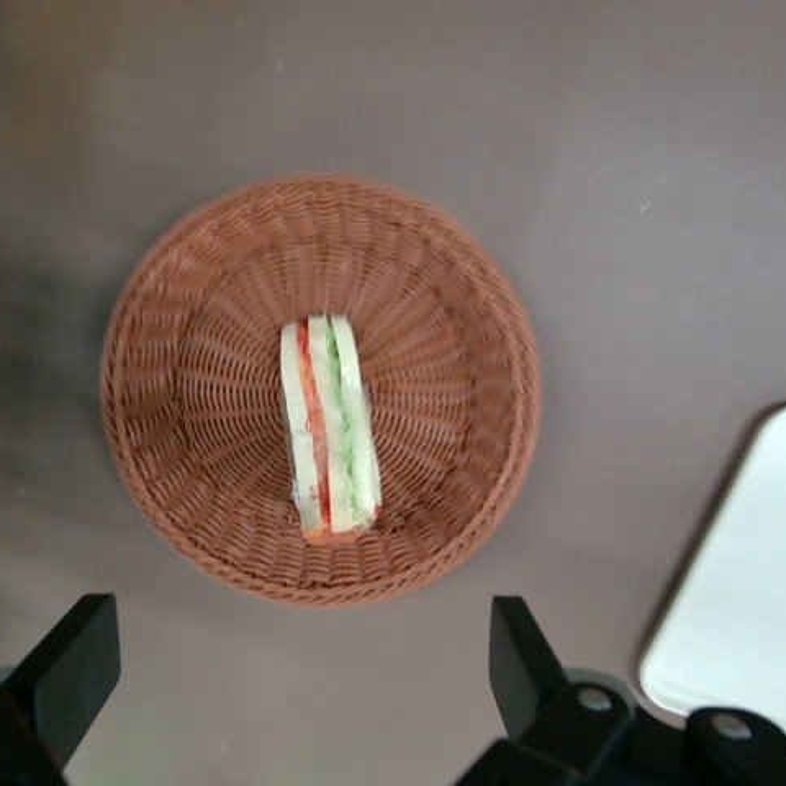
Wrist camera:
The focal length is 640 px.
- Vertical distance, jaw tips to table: 0.316 m
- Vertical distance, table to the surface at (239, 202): 0.044 m
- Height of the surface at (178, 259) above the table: 0.042 m
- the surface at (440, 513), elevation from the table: 0.031 m
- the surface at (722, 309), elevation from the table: 0.000 m
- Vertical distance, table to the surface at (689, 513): 0.000 m
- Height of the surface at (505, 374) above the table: 0.044 m
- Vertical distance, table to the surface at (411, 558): 0.046 m
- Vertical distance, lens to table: 0.463 m
